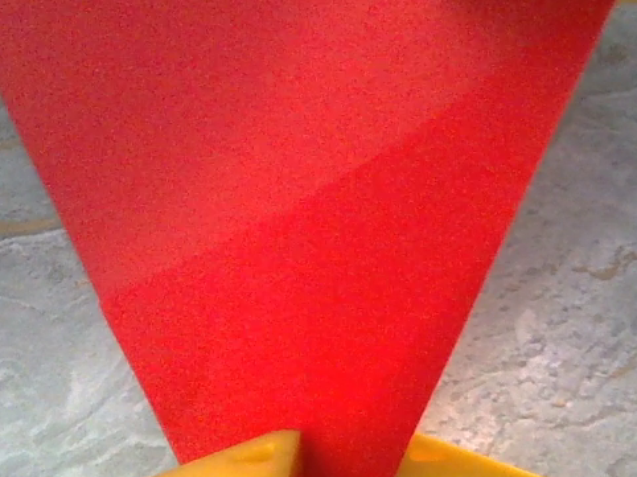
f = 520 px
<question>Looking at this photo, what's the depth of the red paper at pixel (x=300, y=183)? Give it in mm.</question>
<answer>Around 92 millimetres</answer>
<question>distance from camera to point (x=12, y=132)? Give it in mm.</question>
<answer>Around 101 millimetres</answer>
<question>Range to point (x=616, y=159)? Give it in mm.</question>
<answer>Around 109 millimetres</answer>
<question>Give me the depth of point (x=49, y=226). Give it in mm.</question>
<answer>Around 100 millimetres</answer>
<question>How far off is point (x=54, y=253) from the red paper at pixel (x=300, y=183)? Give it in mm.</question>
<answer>Around 50 millimetres</answer>
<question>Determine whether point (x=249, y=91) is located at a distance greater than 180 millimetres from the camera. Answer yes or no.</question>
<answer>No</answer>
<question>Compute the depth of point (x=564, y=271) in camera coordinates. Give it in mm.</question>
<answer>Around 107 millimetres</answer>
